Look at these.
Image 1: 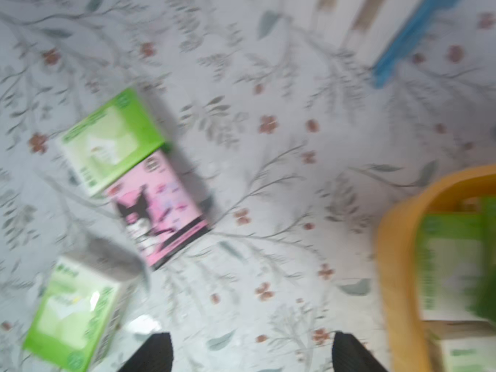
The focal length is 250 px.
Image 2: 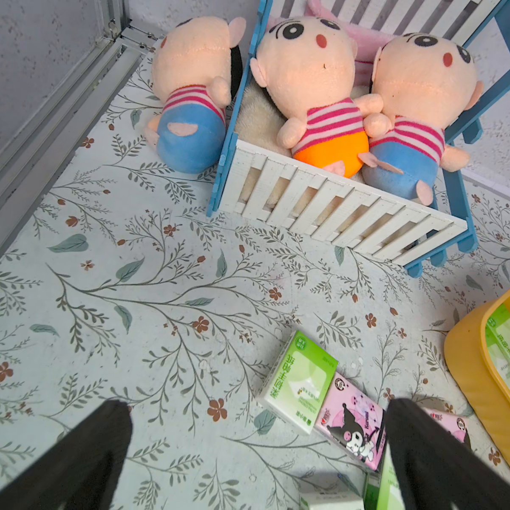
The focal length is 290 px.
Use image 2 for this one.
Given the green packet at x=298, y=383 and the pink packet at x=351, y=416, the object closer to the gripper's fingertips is the green packet.
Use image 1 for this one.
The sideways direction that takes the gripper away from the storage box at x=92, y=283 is right.
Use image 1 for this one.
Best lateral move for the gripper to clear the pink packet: right.
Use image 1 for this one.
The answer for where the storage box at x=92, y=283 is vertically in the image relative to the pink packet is down.
